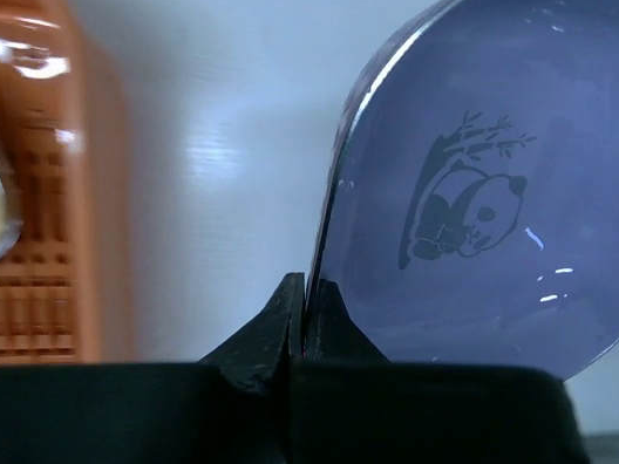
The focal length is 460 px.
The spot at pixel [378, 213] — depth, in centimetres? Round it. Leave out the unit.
16
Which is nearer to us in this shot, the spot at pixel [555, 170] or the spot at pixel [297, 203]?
spot at pixel [555, 170]
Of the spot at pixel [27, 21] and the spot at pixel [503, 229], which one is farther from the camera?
spot at pixel [27, 21]
